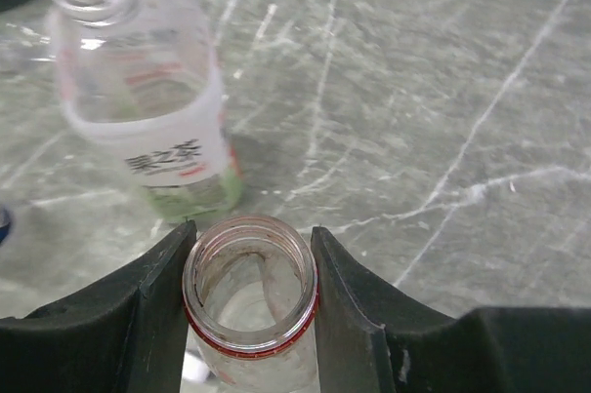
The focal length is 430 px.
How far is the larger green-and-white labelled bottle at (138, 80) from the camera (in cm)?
19.7
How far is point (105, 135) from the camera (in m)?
0.193
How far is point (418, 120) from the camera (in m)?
0.374
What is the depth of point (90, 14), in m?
0.159
